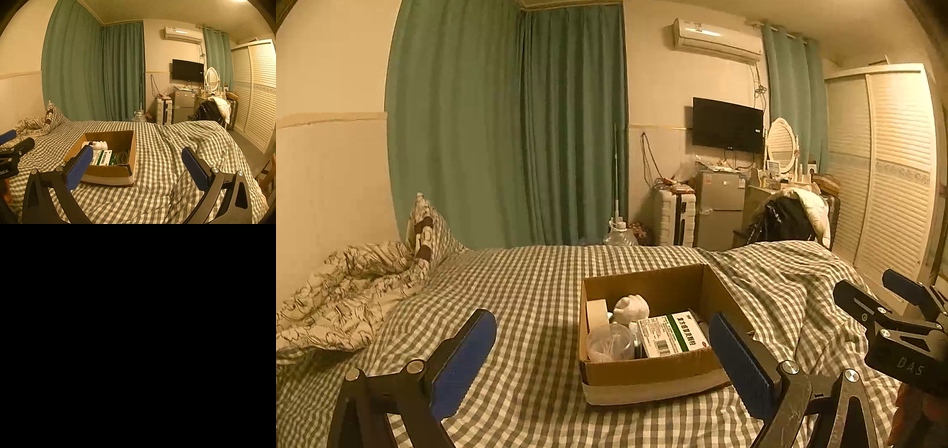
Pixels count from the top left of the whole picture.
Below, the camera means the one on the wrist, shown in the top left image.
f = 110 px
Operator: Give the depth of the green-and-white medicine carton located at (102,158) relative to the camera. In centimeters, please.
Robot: 28.8 centimeters
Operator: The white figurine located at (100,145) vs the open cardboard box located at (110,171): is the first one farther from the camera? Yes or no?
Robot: yes
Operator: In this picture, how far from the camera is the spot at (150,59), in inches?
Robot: 79.4 inches
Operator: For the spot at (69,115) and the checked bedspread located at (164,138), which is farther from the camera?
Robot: the spot at (69,115)
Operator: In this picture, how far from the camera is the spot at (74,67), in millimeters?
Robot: 1180 millimeters
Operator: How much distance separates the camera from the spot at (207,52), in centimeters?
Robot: 170.7 centimeters
